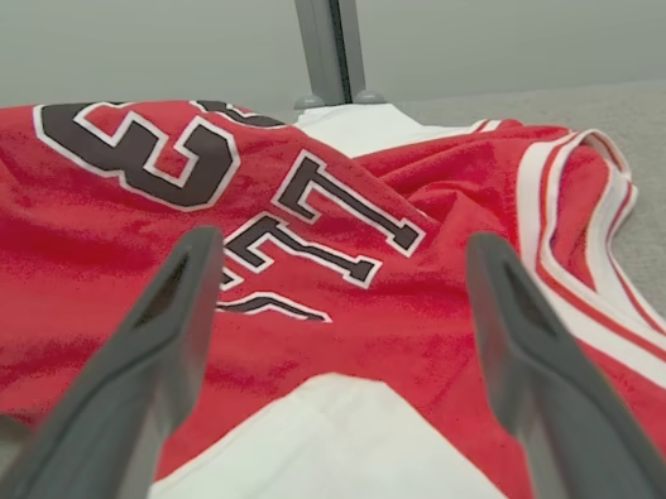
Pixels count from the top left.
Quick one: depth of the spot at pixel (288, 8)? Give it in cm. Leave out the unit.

64.3

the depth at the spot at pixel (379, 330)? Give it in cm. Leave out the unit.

21.7

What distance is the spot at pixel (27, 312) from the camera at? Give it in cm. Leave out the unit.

22.1

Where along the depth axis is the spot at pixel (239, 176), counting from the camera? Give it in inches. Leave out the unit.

9.7

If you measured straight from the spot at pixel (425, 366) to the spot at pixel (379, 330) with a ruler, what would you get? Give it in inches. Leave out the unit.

0.9

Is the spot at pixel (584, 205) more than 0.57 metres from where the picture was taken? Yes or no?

no

